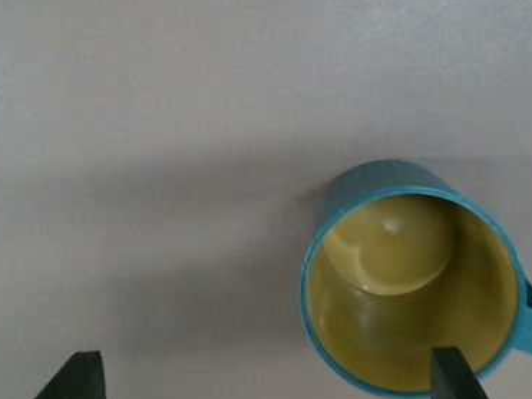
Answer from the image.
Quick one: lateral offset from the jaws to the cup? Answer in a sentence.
I'd say 2.7in right.
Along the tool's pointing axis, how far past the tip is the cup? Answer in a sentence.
I'd say 5.0in.
